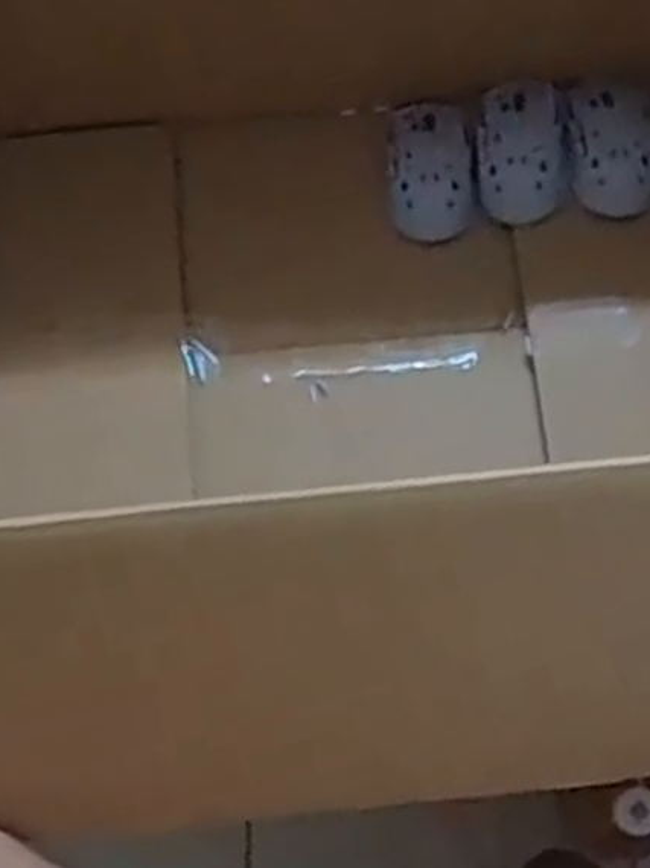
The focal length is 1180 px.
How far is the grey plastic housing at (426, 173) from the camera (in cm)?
80.7
